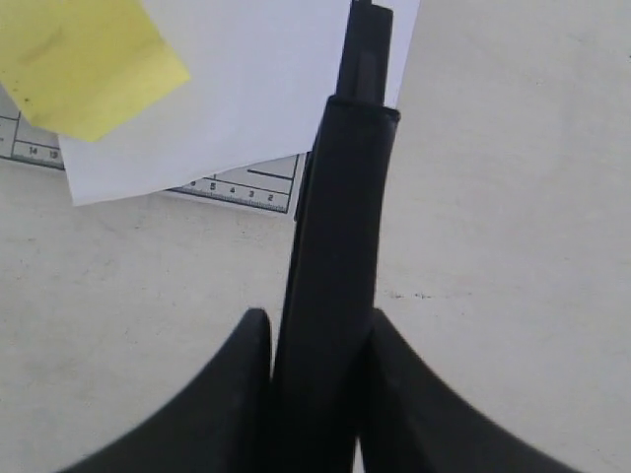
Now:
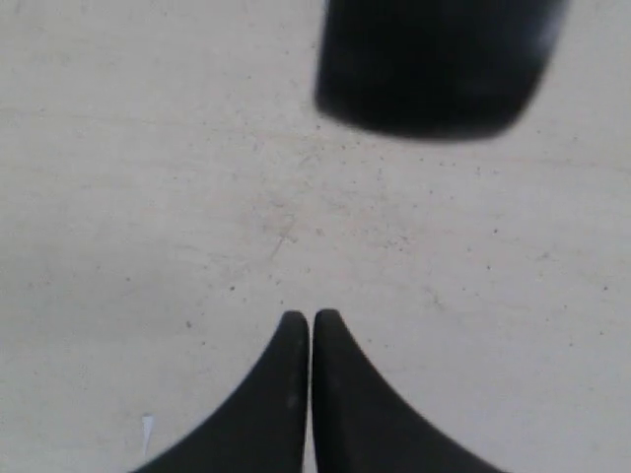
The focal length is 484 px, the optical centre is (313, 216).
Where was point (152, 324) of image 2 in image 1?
out of view
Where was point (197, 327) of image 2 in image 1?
out of view
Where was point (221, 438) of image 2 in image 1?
on the gripper
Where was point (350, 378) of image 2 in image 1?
on the gripper
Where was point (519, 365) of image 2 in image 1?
out of view
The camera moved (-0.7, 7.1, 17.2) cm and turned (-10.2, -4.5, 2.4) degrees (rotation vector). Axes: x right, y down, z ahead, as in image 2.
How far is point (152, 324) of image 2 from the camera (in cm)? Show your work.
Same point in image 1: out of view, so can't triangulate
Depth by eye: about 15.0 cm
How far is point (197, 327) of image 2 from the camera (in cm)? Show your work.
Same point in image 1: out of view, so can't triangulate
Depth by eye: about 14.9 cm
